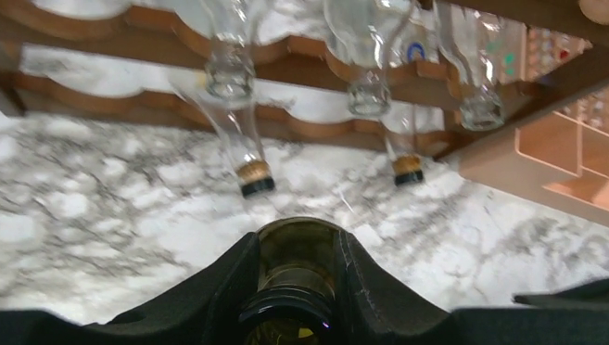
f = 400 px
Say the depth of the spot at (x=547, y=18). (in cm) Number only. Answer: 21.8
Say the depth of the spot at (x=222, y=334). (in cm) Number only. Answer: 9.0
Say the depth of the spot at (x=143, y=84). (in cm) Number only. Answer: 37.9
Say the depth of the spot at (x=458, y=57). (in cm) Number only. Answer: 31.3
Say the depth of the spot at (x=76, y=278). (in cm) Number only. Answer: 32.2
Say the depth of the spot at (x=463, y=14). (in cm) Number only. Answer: 30.4
